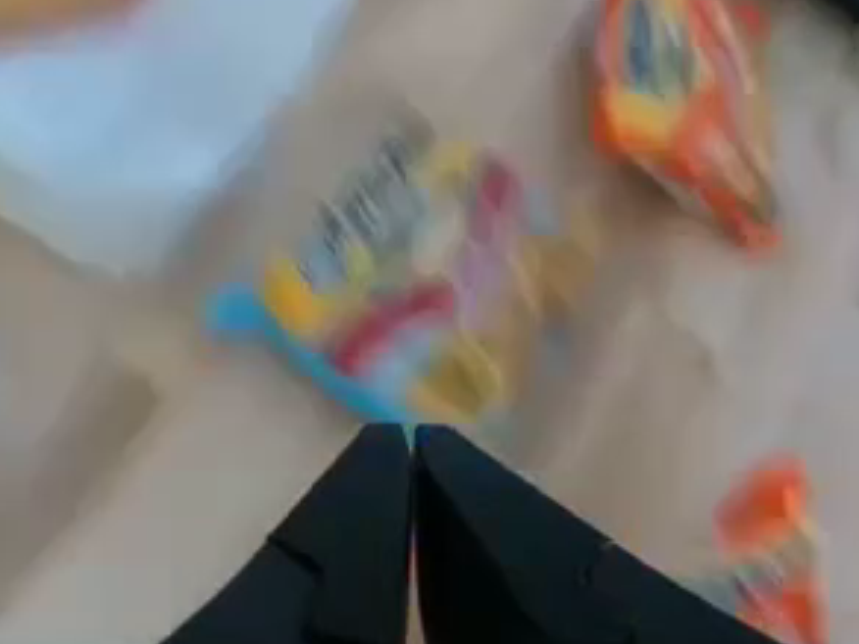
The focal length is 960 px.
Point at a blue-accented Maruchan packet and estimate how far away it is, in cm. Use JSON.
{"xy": [419, 295], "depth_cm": 35.5}
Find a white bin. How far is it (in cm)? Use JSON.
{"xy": [92, 127], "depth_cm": 37.6}
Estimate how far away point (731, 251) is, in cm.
46.5
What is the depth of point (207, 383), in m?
0.35
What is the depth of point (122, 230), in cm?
31.5
